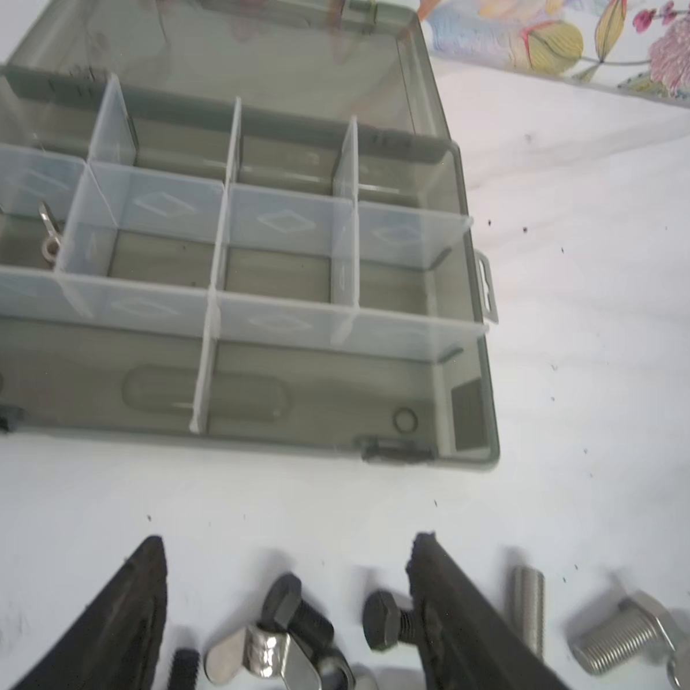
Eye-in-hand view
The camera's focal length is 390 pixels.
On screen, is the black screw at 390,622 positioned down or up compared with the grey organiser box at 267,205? down
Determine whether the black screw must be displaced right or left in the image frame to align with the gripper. left
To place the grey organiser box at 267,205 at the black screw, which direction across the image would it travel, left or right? right
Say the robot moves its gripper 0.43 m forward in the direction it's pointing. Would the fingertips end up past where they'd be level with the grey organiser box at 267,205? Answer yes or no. yes
